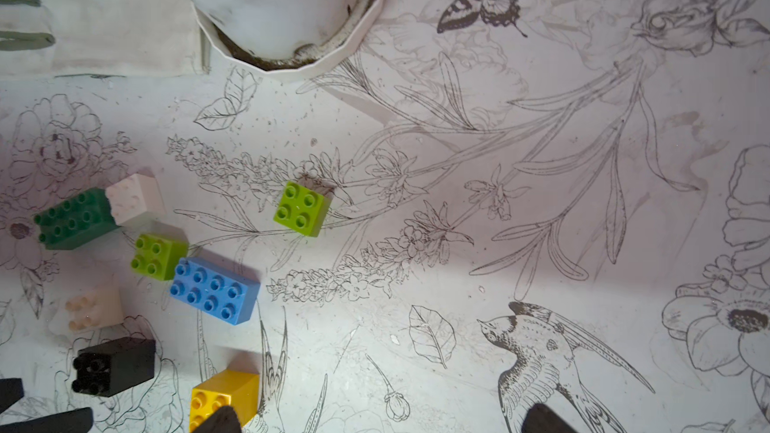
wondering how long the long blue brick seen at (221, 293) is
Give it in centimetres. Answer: 6.7
